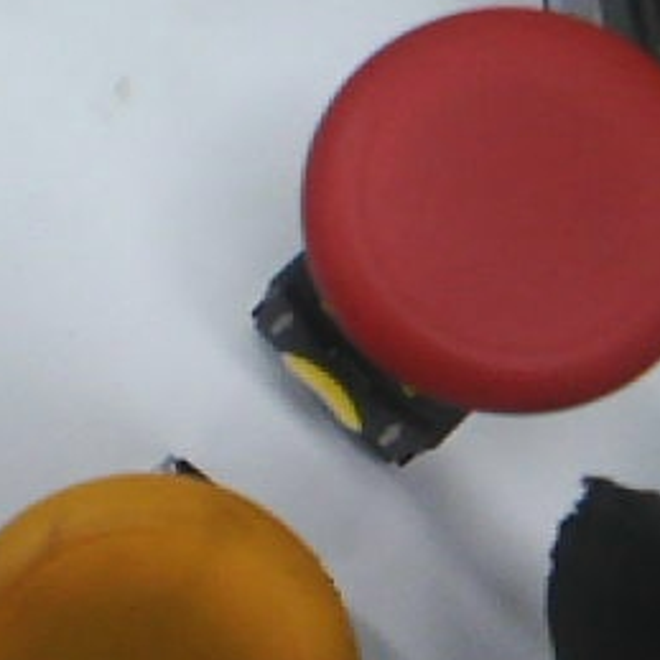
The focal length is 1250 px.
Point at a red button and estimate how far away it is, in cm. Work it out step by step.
Location: (518, 212)
Edges: (512, 8), (512, 408)
Span in pixels = 408 - 8 = 400 px
Physical span ≈ 3.7 cm
Distance = focal length × physical span / span in pixels = 1250 × 3.7 / 400 = 11.6 cm
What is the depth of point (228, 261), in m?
0.188
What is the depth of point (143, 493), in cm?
11.0
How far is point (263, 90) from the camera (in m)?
0.193
